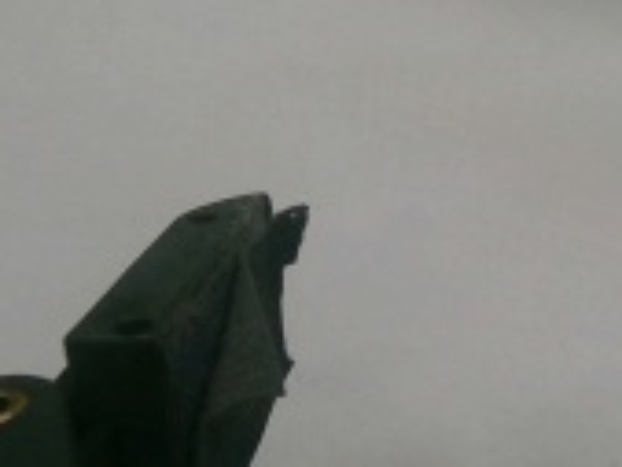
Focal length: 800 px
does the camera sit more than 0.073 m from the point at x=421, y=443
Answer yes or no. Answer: yes
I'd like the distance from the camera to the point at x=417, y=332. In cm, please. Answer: ~17.6 cm
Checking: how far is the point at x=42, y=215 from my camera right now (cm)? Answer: ~20.4 cm
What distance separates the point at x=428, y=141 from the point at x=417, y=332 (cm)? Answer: ~6.9 cm
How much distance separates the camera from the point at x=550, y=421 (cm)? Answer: ~15.8 cm
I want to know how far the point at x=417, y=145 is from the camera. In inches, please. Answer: ~8.8 in
